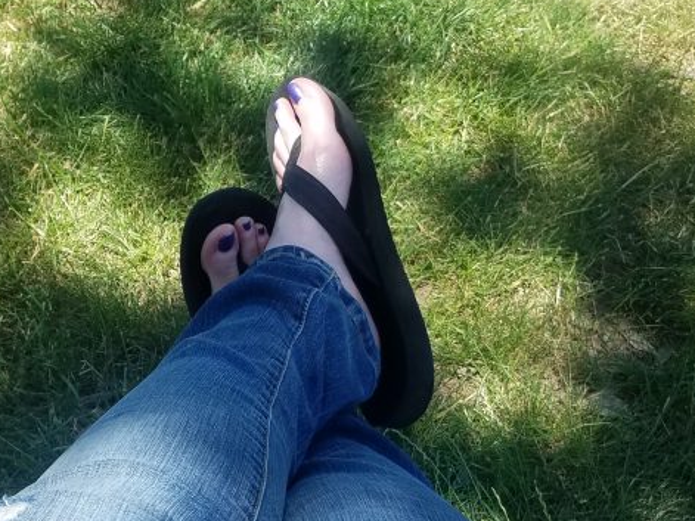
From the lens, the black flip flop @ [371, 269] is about 835 millimetres away.
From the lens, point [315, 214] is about 841 millimetres away.
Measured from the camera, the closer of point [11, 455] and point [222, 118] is point [11, 455].
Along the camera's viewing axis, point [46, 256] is 884 millimetres out.
